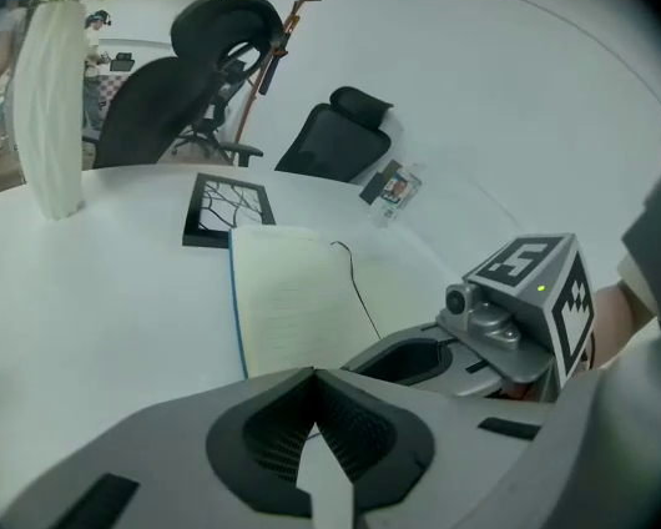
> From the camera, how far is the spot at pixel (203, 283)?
Roughly 5.8 in.
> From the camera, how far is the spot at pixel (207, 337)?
Roughly 4.8 in.
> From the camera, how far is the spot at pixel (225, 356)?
Roughly 4.7 in.
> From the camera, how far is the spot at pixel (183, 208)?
Roughly 7.4 in.
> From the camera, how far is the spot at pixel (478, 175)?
Roughly 24.5 in.
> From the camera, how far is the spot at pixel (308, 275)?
Roughly 9.0 in.
